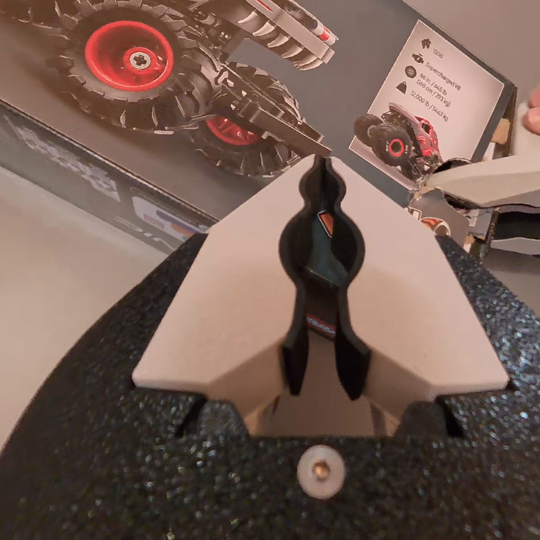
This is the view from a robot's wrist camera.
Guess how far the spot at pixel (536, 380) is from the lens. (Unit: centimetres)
Roughly 6.3 cm

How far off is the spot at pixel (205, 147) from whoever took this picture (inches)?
Roughly 5.2 in

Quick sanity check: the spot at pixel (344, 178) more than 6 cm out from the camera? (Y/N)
Y

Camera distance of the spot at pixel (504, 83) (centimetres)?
Roughly 17.0 cm

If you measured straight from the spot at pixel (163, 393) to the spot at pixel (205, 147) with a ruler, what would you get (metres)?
Roughly 0.087 m

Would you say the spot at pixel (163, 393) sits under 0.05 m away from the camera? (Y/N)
N

